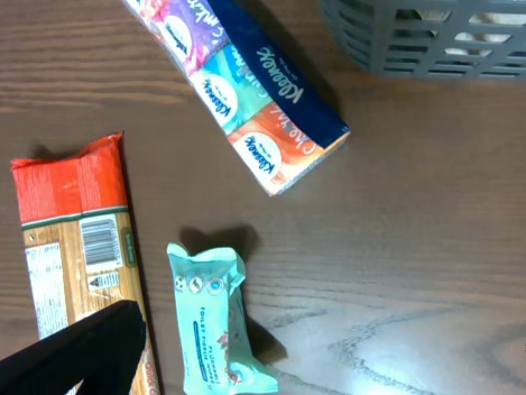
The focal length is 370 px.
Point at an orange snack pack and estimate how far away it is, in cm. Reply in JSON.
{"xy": [80, 247], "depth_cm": 29.6}
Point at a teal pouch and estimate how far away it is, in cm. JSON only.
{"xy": [224, 371], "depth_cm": 26.7}
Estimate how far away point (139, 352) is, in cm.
9.2
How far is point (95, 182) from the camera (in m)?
0.302
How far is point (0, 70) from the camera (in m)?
0.337
